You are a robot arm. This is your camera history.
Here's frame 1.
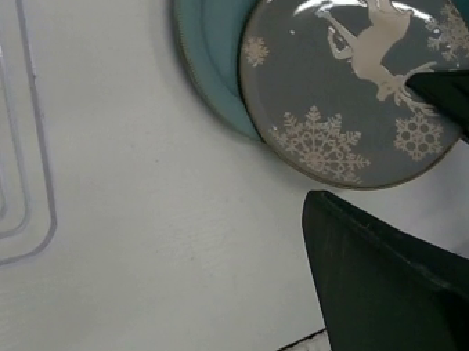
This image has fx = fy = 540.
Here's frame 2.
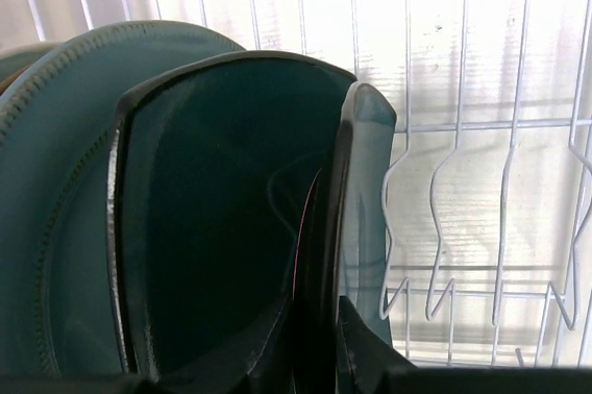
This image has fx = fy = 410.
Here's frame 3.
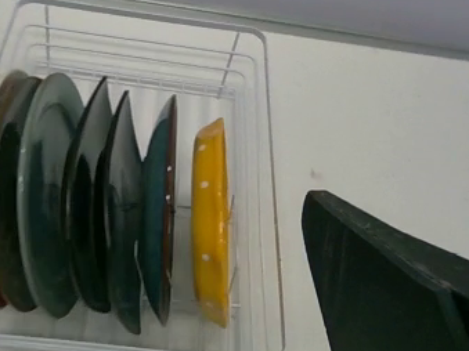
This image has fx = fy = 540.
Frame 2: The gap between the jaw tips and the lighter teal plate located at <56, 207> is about 8.8 cm.
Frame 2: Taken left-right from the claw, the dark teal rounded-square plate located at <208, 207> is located 3.7 cm left.
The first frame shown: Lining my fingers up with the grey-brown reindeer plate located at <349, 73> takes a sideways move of 17.1 cm right.
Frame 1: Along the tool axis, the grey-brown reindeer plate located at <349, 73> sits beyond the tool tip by 27.0 cm.
